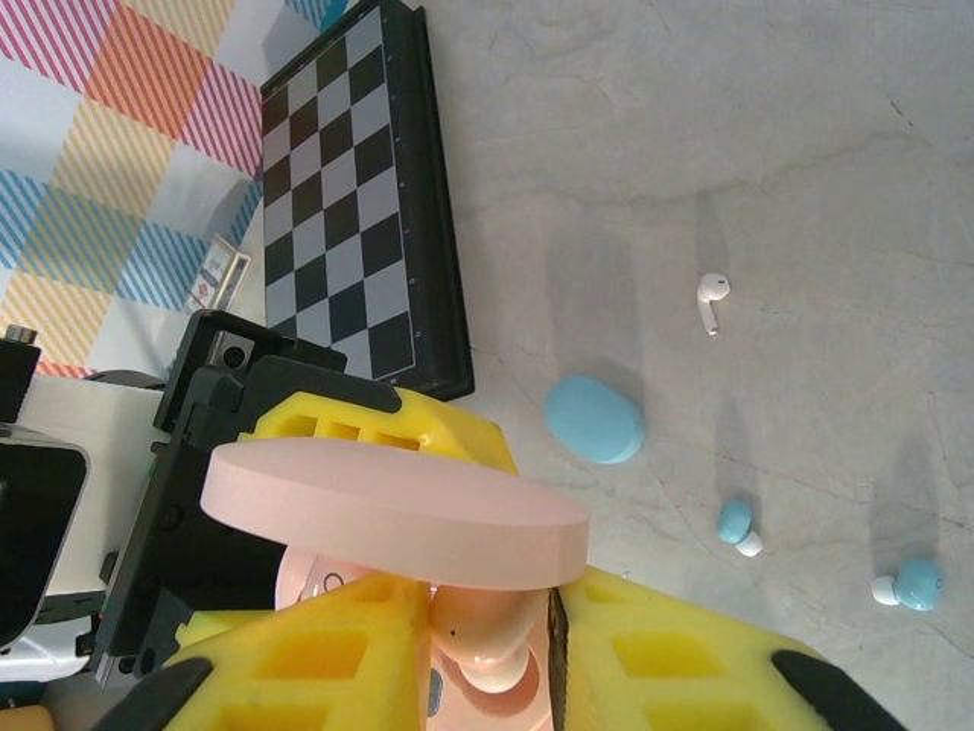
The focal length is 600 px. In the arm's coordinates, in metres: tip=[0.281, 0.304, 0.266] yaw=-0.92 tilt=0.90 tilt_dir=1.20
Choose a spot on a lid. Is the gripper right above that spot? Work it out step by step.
Lid: at (396, 510)
Spot straight below the gripper: (489, 593)
Gap right in the picture ≈ 0.005 m, ignoring height (the point only appears left of the landing spot because of the viewpoint)
Gap up in the picture ≈ 0.011 m
Picture right, in the arm's axes = (cos(yaw), sin(yaw)) = (cos(-0.92), sin(-0.92)) = (0.606, -0.796)
Picture up, in the arm's axes = (-sin(yaw), cos(yaw)) = (0.796, 0.606)
Move = gap right × picture right + gap up × picture up = 0.005 × (0.606, -0.796) + 0.011 × (0.796, 0.606) = (0.012, 0.003) m
Target = tip + move = (0.281, 0.304) + (0.012, 0.003) = (0.293, 0.307) m
Distance to move = √(0.012² + 0.003²) = 0.012 m
Lined up (within 0.02 m)? 0.012 < 0.02, so yes
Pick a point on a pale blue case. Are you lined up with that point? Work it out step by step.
Pale blue case: at (595, 419)
Spot straight below the gripper: (489, 593)
Gap right in the picture ≈ -0.077 m, ignoring height (the point only appears right of the landing spot because of the viewpoint)
Gap up in the picture ≈ 0.071 m
Picture right, in the arm's axes = (cos(yaw), sin(yaw)) = (cos(-0.92), sin(-0.92)) = (0.606, -0.796)
Picture up, in the arm's axes = (-sin(yaw), cos(yaw)) = (0.796, 0.606)
Move = gap right × picture right + gap up × picture up = -0.077 × (0.606, -0.796) + 0.071 × (0.796, 0.606) = (0.010, 0.104) m
Target = tip + move = (0.281, 0.304) + (0.010, 0.104) = (0.291, 0.408) m
Distance to move = √(0.010² + 0.104²) = 0.104 m
Lined up (within 0.02 m)? 0.104 ≥ 0.02, so no
